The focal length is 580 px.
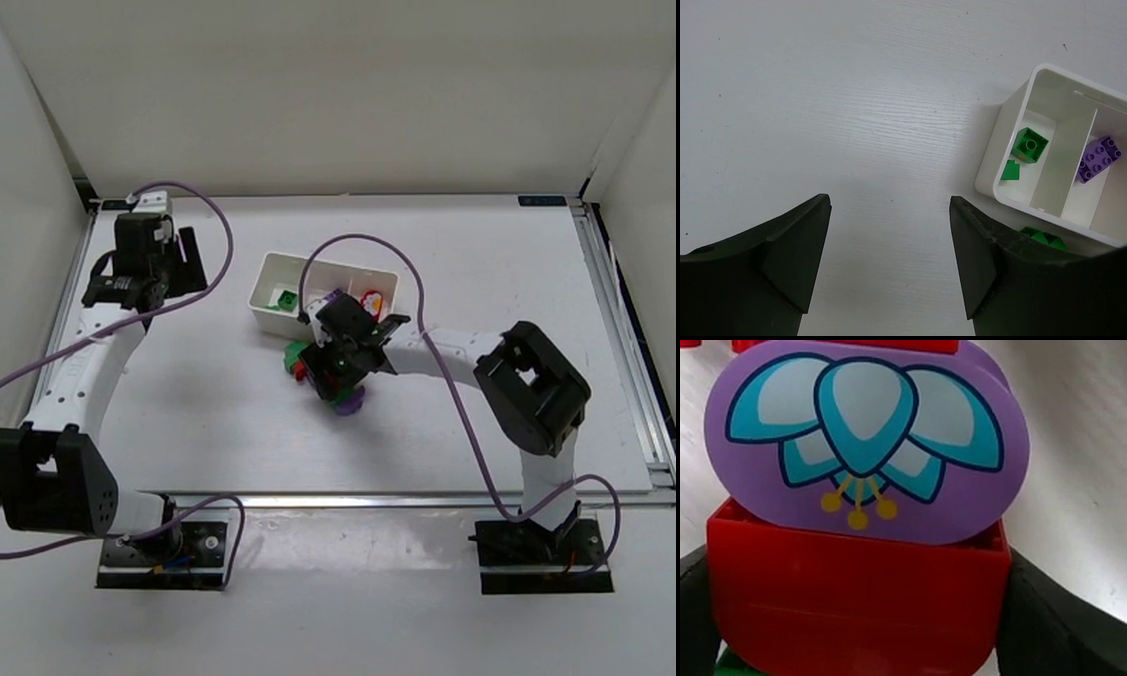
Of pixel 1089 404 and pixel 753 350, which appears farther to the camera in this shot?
pixel 1089 404

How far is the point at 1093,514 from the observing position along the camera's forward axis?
14.6 cm

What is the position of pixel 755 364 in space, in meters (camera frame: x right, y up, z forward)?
(-0.028, 0.027, 0.107)

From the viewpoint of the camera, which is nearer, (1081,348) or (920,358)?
(920,358)

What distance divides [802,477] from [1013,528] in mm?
61

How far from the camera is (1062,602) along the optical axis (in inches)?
4.15

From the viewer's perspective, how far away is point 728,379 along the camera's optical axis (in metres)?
0.109

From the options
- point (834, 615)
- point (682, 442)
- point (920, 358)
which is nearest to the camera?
point (920, 358)

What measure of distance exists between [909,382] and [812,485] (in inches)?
1.09

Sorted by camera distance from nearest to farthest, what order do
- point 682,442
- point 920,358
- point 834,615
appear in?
point 920,358
point 834,615
point 682,442

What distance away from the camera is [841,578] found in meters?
0.121

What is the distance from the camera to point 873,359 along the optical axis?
0.342ft

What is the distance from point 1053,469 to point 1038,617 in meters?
0.049

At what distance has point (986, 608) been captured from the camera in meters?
0.122

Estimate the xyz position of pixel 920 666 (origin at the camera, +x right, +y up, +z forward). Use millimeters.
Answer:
(4, -34, 128)

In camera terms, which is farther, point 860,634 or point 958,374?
point 860,634

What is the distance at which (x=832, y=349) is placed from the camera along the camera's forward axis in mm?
104

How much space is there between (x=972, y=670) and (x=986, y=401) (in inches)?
2.33

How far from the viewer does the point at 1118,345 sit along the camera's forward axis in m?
0.130

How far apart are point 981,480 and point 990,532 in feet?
0.057

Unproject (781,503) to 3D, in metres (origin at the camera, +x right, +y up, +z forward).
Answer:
(-0.024, 0.001, 0.116)

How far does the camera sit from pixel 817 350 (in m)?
0.104

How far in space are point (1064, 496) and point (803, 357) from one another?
0.075m
